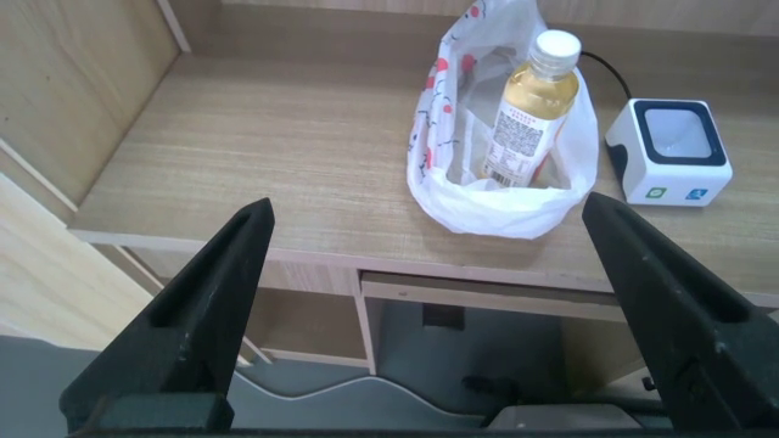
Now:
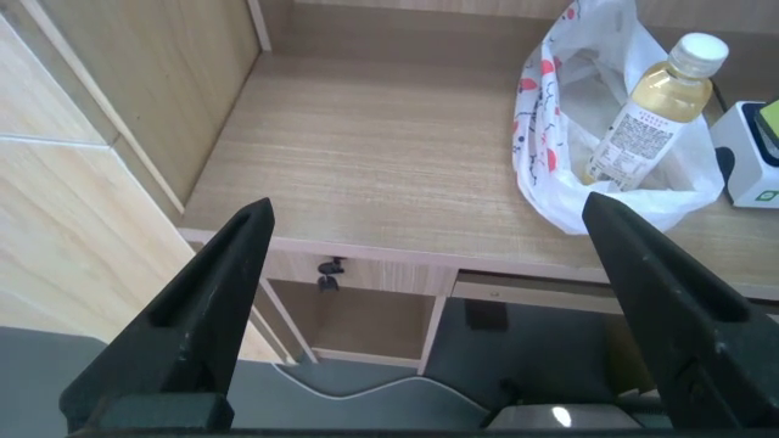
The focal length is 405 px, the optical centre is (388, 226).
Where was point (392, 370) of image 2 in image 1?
[344, 370]
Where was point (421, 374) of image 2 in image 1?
[374, 373]
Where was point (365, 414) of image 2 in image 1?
[316, 414]
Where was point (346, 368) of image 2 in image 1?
[299, 368]
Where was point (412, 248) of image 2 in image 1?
[297, 248]
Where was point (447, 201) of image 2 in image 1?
[340, 200]
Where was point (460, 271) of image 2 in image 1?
[361, 271]
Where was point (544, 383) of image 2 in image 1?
[497, 382]
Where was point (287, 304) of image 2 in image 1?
hidden
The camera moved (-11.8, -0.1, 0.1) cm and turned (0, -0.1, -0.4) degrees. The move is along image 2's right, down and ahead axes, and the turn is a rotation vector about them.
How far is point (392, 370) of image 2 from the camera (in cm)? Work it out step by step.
In image 1: (344, 370)
Lens distortion: small
With the camera's turn undone = (344, 370) rotated by (0, 0.1, 0.4) degrees = (344, 370)
Parallax in x = 344 - 392 = -48 px
Pixels from centre = 344 - 388 = -44 px
Depth = (focal length * move right - pixels from centre * move ahead) / parallax = (405 * (-11.8) - (-44) * 0.1) / (-48) = (-4779 - (-4.4)) / (-48) = -4774.6 / (-48) = 99.5 cm
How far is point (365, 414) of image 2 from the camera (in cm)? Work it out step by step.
In image 1: (316, 414)
Lens distortion: small
With the camera's turn undone = (316, 414) rotated by (0, 0.1, 0.4) degrees = (315, 413)
Parallax in x = 315 - 365 = -50 px
Pixels from centre = 315 - 388 = -73 px
Depth = (focal length * move right - pixels from centre * move ahead) / parallax = (405 * (-11.8) - (-73) * 0.1) / (-50) = (-4779 - (-7.3)) / (-50) = -4771.7 / (-50) = 95.4 cm
